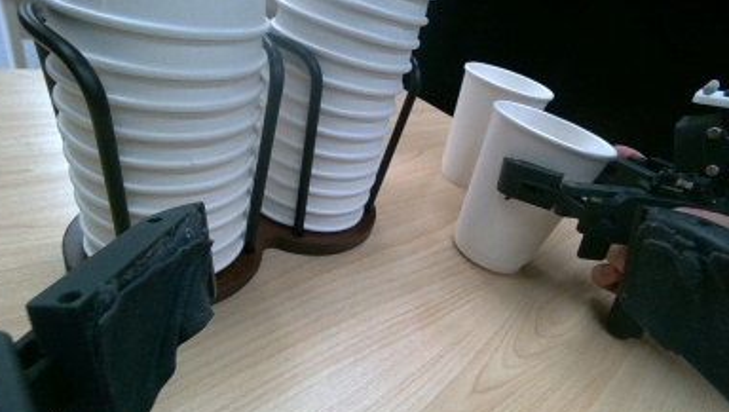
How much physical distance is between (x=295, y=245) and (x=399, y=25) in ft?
0.486

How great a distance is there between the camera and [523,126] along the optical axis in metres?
0.259

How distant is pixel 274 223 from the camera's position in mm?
277

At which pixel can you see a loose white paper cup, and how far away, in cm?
(498, 232), 29.3 cm

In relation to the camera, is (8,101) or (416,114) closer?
(8,101)

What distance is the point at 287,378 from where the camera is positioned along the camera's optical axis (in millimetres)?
200

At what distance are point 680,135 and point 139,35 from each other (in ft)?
0.946

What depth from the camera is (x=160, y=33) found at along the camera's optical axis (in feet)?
0.476

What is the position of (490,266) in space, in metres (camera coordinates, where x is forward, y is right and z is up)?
(0.310, 0.096, -0.046)

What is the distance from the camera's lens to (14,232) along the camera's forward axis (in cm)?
23.5

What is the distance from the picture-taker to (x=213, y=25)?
15.5 cm

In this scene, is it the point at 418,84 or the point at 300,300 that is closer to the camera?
the point at 300,300

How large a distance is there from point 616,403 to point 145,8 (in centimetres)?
30.2

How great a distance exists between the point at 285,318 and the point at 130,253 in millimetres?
171

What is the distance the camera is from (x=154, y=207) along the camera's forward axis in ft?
0.603

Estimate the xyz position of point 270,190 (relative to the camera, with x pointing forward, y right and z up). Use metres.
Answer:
(0.269, -0.061, 0.010)

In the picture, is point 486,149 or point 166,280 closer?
point 166,280

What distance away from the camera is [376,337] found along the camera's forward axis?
235mm
